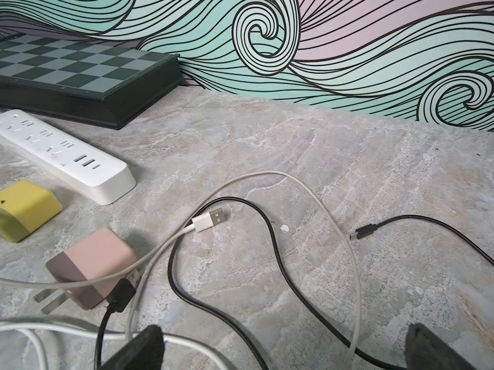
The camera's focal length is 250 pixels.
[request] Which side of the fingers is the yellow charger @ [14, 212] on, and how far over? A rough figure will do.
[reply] Left by 0.23 m.
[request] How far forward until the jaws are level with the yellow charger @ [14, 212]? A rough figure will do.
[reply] Approx. 0.12 m.
